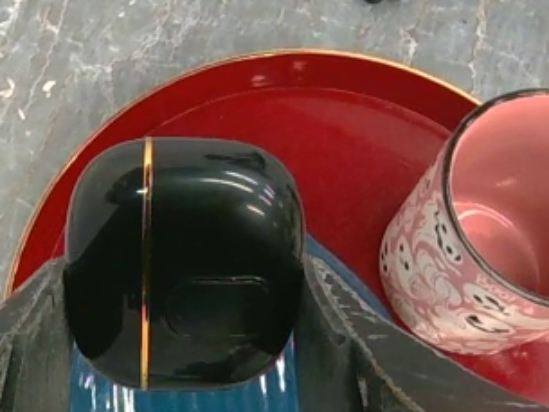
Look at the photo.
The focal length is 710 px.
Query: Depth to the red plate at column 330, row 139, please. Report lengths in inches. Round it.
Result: 16 inches.
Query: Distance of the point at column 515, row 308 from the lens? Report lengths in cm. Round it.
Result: 27 centimetres.
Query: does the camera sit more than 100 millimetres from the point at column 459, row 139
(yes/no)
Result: Yes.
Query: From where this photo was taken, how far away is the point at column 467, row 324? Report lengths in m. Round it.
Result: 0.31 metres.
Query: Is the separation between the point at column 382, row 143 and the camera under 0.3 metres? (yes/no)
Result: No.
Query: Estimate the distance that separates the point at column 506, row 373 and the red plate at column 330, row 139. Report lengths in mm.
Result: 150 millimetres.
